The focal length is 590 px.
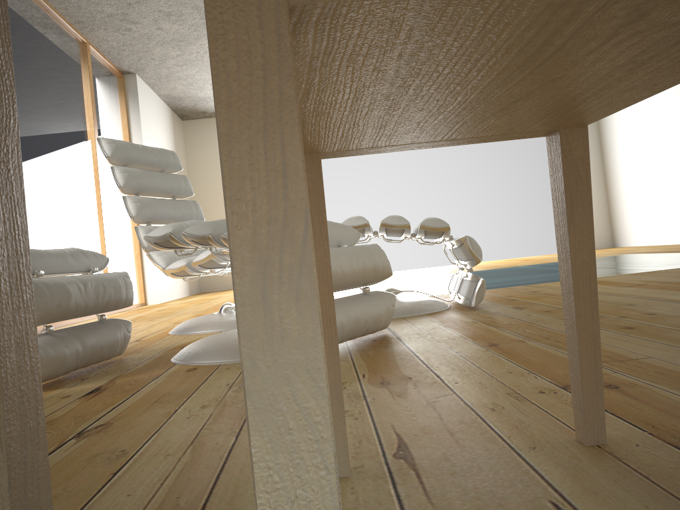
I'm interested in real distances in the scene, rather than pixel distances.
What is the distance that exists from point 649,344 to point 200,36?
5.05 meters

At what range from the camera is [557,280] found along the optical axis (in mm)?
3429

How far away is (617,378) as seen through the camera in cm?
104

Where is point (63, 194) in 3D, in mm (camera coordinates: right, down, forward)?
(-2090, -321, 4449)

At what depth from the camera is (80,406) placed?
1310 mm

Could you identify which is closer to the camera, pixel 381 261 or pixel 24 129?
pixel 381 261

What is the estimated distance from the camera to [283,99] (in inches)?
11.0

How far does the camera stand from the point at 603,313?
1.86 metres

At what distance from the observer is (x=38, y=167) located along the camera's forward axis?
408 centimetres

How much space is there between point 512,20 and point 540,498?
0.48m

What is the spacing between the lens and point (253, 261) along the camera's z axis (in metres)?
0.28

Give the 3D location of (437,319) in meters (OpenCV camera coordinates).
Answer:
(0.36, 0.31, 2.18)

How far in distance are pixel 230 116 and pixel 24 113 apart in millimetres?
4298

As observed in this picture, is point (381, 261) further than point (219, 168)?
No

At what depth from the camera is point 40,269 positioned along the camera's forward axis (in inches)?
66.8

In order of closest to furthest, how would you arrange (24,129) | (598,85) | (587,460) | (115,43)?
(598,85), (587,460), (24,129), (115,43)

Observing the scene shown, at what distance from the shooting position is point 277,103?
28cm

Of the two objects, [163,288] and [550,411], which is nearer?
[550,411]

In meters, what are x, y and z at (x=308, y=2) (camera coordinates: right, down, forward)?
(-0.02, -0.11, 0.29)

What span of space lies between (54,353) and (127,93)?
17.0 feet

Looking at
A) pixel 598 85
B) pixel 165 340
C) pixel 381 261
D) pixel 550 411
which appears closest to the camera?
pixel 598 85

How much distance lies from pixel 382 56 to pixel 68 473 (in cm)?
77

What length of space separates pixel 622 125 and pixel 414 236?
21.6ft
